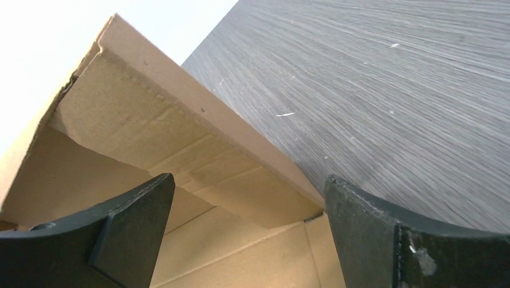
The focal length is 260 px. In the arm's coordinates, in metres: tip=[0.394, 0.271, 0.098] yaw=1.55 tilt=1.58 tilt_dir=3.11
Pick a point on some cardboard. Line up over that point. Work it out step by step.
Cardboard: at (132, 124)
Spot straight below the gripper: (311, 227)
Gap right in the image ≈ -0.022 m
Gap up in the image ≈ 0.006 m
Image right, in the arm's axes = (cos(yaw), sin(yaw)) = (cos(1.55), sin(1.55)) = (0.021, 1.000)
Image up, in the arm's axes = (-sin(yaw), cos(yaw)) = (-1.000, 0.021)
Move = gap right × image right + gap up × image up = -0.022 × (0.021, 1.000) + 0.006 × (-1.000, 0.021) = (-0.006, -0.022) m
Goal = tip + move = (0.394, 0.271) + (-0.006, -0.022) = (0.388, 0.249) m
Length of the move = √((-0.006)² + (-0.022)²) = 0.023 m
Already lined up (within 0.02 m)? 0.023 ≥ 0.02, so no
